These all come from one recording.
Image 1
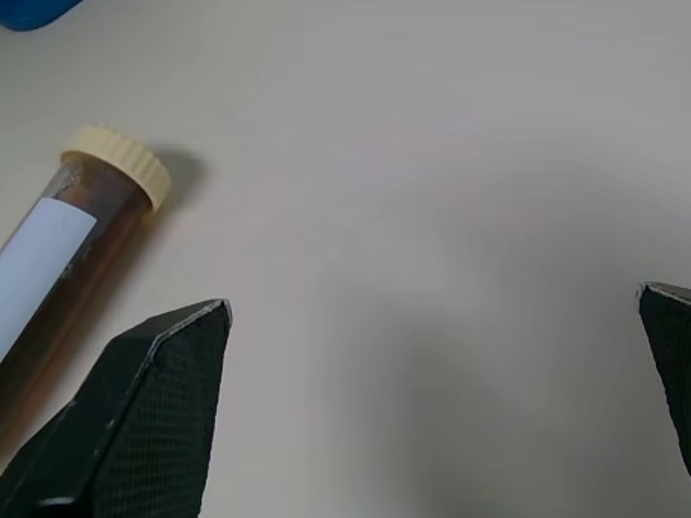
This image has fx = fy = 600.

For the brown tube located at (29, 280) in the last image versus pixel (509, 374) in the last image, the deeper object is the brown tube located at (29, 280) in the last image.
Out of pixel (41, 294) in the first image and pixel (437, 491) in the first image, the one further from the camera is pixel (41, 294) in the first image.
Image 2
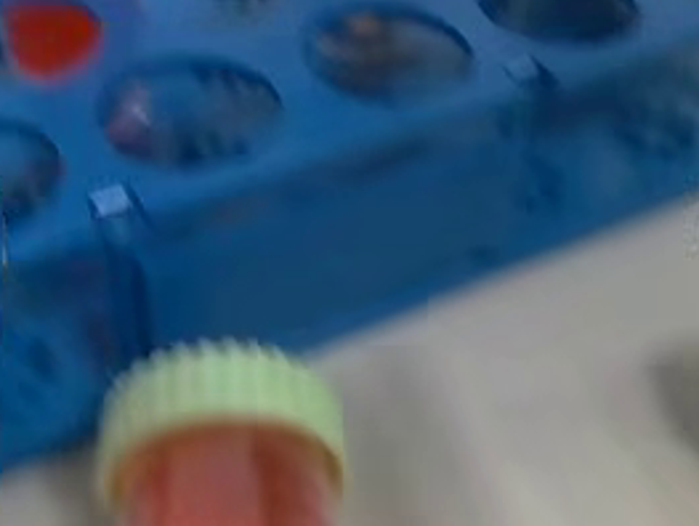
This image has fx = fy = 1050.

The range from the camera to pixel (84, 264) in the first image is 18.1 cm.
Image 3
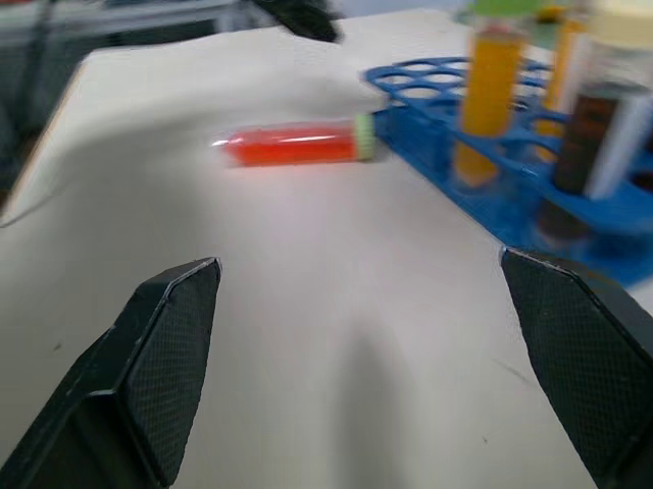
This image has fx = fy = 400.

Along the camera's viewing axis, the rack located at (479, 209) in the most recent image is 23.4 cm out.
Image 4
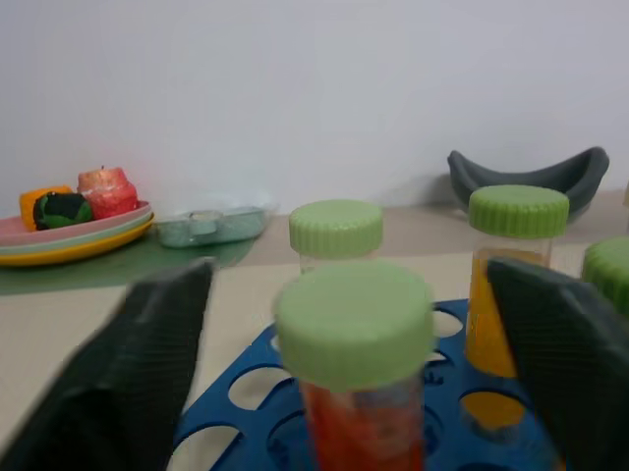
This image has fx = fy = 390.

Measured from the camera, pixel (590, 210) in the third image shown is 17.5 cm away.
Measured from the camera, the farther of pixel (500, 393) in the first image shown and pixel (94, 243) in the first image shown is pixel (94, 243) in the first image shown.
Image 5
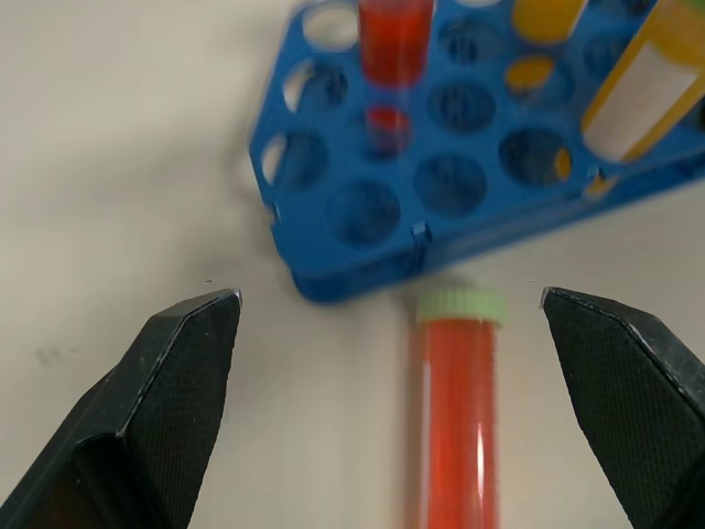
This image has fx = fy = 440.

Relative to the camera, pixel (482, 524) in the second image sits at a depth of 16.3 cm.
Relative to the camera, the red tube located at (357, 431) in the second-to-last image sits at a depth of 8.4 cm.
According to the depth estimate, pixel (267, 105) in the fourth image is 53.5 cm from the camera.
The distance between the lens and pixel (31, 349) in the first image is 17.1 cm.
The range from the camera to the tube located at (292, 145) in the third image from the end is 29.8 cm.
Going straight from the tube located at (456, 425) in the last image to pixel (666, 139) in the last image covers 14.1 cm.
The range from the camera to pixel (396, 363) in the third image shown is 16.1 cm.
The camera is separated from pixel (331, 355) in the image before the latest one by 7.4 cm.
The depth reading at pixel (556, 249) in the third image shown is 20.1 cm.
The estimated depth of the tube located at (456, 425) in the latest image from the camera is 15.9 cm.
